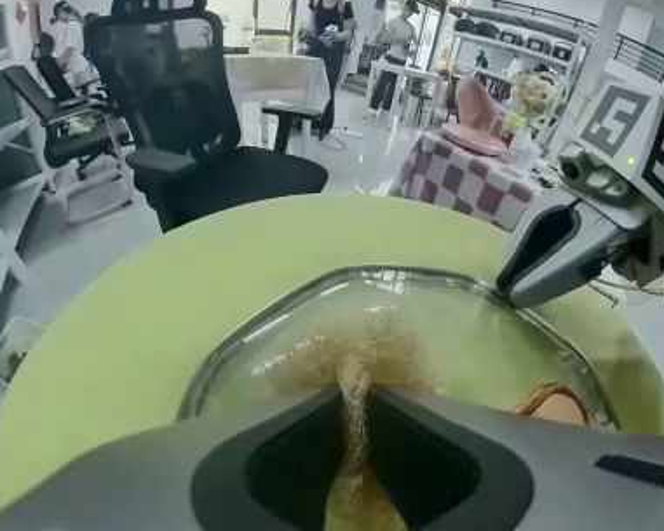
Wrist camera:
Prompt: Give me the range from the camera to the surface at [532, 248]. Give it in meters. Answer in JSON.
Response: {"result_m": 0.197}

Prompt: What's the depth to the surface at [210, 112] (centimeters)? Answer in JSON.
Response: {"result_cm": 88.4}

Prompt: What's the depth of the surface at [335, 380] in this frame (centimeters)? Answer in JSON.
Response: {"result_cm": 11.0}

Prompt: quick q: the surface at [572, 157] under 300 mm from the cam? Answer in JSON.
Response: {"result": true}

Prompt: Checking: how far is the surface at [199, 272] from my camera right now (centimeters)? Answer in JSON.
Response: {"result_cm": 20.3}

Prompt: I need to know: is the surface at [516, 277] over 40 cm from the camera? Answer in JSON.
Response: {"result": false}

